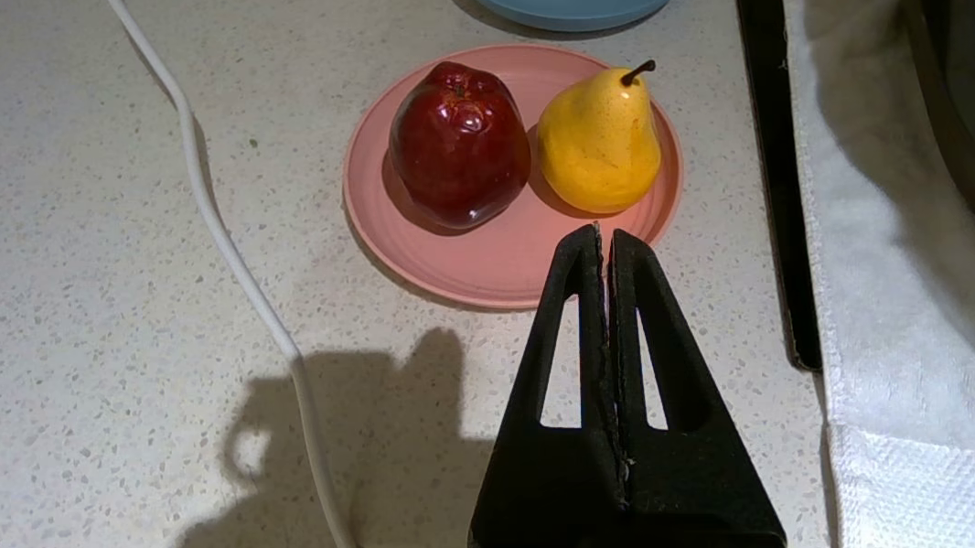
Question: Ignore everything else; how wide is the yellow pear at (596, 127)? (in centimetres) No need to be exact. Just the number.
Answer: 6

